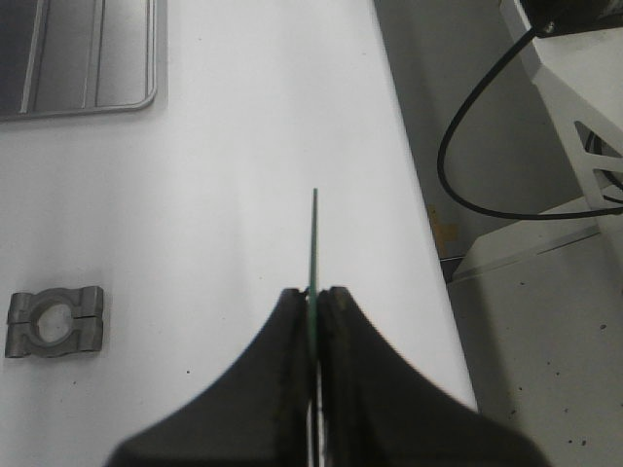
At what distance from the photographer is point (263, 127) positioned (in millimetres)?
356

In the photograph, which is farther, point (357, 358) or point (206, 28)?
point (206, 28)

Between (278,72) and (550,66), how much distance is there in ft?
0.691

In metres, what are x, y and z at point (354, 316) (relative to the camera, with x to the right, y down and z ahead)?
(0.009, 0.023, 0.104)

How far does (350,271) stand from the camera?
312mm

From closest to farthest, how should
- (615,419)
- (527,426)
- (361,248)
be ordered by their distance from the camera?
(361,248) < (615,419) < (527,426)

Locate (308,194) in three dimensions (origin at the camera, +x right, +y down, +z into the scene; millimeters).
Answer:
(-3, -13, 334)

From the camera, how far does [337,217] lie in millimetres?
327

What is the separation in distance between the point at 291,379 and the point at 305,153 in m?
0.278

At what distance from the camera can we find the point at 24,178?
0.334 metres

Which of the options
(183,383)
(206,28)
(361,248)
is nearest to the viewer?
(183,383)

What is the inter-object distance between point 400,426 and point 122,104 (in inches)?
13.79

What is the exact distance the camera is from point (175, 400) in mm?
278

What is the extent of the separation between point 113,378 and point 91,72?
0.752 ft

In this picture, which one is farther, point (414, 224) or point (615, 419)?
point (615, 419)

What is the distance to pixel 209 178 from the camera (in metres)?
0.338

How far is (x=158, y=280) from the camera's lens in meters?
0.307

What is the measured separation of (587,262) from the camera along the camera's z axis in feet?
1.947

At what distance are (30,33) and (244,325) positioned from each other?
0.294m

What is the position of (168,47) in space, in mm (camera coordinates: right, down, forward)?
(-115, -132, 385)

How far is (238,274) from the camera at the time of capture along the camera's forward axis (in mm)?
309

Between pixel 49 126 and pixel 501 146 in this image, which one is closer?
pixel 49 126
